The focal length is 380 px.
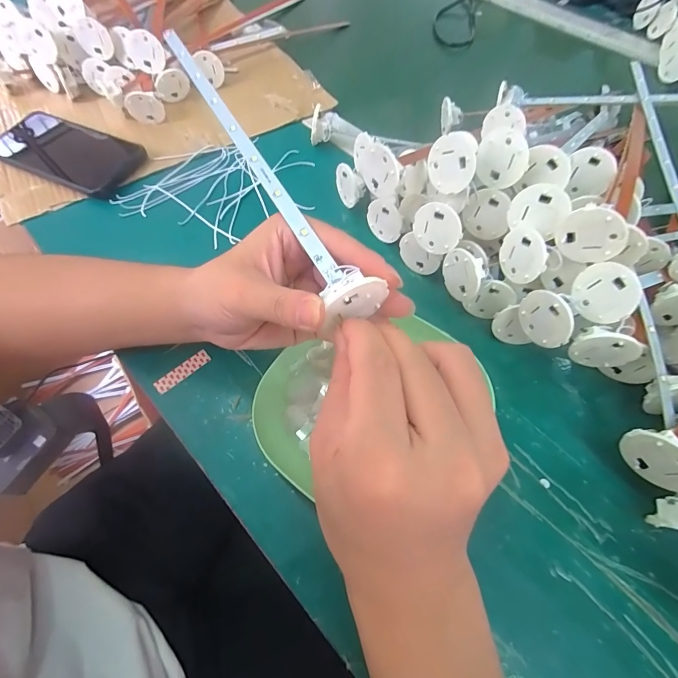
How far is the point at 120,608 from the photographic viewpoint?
0.35 meters

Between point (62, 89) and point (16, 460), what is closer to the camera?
point (16, 460)

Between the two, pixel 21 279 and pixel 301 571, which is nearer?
pixel 301 571

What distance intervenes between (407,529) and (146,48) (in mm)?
527

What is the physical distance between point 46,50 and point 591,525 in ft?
2.24

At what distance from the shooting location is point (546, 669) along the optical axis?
0.20 m

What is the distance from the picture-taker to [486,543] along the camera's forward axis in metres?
0.24

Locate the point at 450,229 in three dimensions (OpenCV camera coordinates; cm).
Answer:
(8.3, -8.1, 28.0)

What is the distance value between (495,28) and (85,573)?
0.92 m

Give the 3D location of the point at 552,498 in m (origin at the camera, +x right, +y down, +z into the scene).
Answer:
(0.138, 0.104, 0.246)

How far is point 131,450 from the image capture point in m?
0.47

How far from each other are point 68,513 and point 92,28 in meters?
0.54

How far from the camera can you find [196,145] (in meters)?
0.42

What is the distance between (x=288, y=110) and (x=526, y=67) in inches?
17.67

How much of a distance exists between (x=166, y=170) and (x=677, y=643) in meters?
0.54

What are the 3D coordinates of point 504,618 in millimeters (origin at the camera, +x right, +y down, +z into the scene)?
(96, 161, 219)

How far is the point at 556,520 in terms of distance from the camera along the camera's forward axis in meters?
0.24

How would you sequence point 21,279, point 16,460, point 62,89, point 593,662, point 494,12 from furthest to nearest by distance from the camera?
1. point 494,12
2. point 62,89
3. point 16,460
4. point 21,279
5. point 593,662

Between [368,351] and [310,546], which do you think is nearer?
[368,351]

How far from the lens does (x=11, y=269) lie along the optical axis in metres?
0.28

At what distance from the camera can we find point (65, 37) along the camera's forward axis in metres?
0.43

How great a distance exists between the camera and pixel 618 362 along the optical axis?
0.25 metres

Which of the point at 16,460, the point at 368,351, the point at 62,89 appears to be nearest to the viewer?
the point at 368,351
